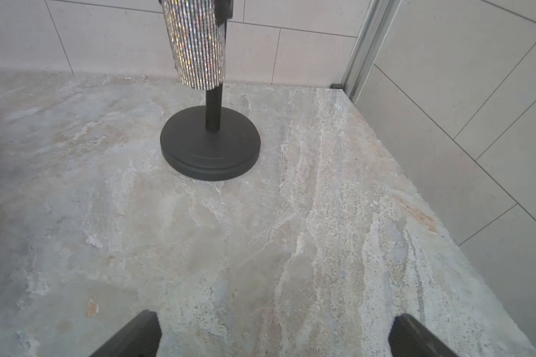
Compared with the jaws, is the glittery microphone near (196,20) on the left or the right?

left

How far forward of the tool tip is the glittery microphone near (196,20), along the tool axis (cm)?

13.5 cm

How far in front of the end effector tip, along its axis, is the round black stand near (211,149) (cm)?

18.4 cm

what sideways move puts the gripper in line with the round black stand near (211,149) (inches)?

left by 2.8 in

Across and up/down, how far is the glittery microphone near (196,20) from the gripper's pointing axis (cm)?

left by 5.7 cm / up by 10.5 cm

